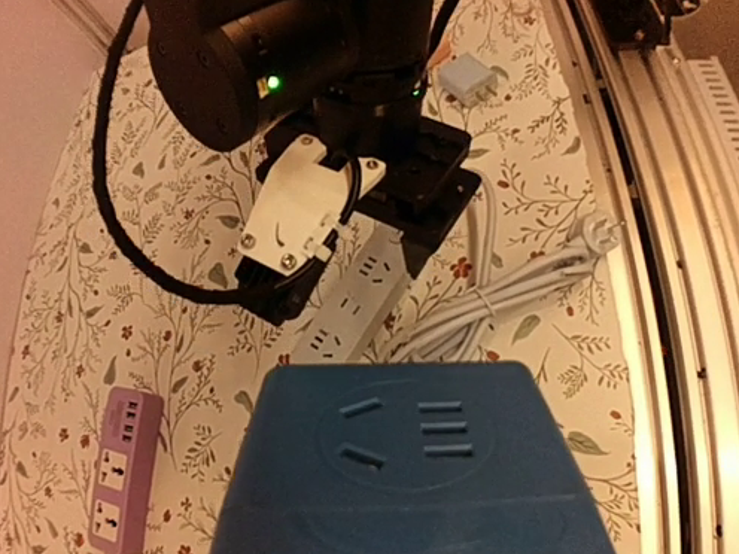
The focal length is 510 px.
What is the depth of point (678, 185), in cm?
38.8
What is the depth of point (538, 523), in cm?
6.8
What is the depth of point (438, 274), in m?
0.416
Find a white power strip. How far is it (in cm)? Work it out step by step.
Location: (365, 295)
Edge pixels: (334, 289), (382, 322)
Span in the image = √((382 - 334)² + (322 - 289)²) = 58 px
Real span ≈ 4.8 cm
Distance from the camera = focal length · real span / span in the image = 510 · 4.8 / 58 = 42.2 cm
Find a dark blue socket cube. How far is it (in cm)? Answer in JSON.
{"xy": [411, 544], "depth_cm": 6.4}
